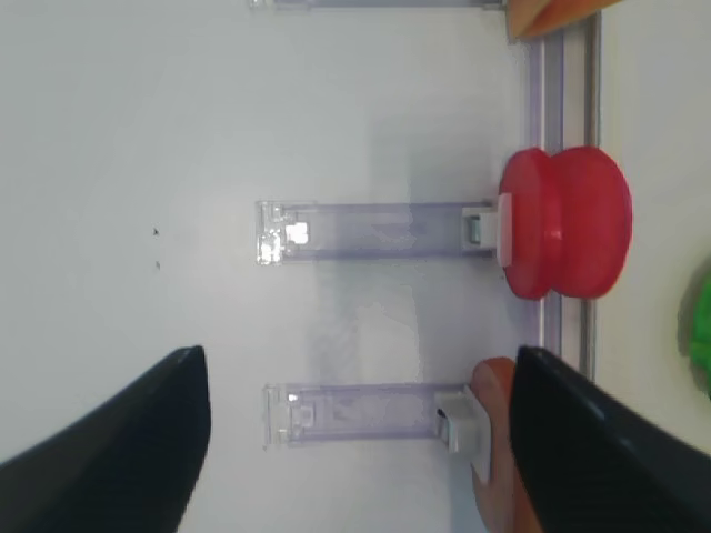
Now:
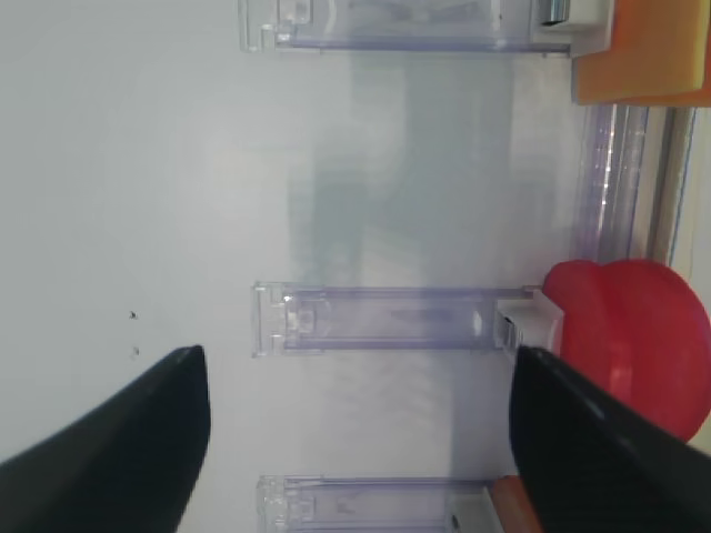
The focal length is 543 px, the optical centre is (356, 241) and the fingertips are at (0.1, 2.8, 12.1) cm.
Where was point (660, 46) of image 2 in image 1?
out of view
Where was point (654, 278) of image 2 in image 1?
[587, 159]
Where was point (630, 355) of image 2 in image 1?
[565, 219]
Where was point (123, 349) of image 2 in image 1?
[147, 263]
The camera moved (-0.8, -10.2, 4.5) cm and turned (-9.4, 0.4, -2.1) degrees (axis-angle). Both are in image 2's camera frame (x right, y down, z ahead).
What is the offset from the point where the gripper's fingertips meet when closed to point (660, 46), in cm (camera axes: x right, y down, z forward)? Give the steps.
In image 1: out of view, so can't triangulate
Depth ≈ 18.7 cm
Right of the camera ≈ 10.3 cm
Down from the camera ≈ -6.7 cm
Offset = (right, down, depth) - fingertips = (10.3, -6.7, 18.7) - (0.1, 2.8, 12.1) = (10.2, -9.5, 6.6) cm
Would closing now pinch that exact spot? no
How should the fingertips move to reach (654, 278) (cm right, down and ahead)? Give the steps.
In image 1: (587, 159)
Lens distortion: small
With the camera's turn undone = (587, 159) rotated by (9.4, -0.4, 2.1) degrees = (596, 74)
Disparity in y = 74 - 278 = -204 px
Pixels from centre = 74 - 241 = -167 px
Depth = (focal length × move down - pixels from centre × move ahead) / disparity = (543 × (-10.2) - (-167) × 4.5) / (-204) = (-5538.6 - (-751.5)) / (-204) = -4787.1 / (-204) = 23.5 cm
Right of the camera = (x - centre x) × depth / focal length = (654 - 356) × 23.5 / 543 = 12.9 cm
Down from the camera = (y - centre y) × depth / focal length = (278 - 241) × 23.5 / 543 = 1.6 cm
Offset = (right, down, depth) - fingertips = (12.9, 1.6, 23.5) - (0.1, 2.8, 12.1) = (12.8, -1.2, 11.4) cm
Would closing now pinch that exact spot? no
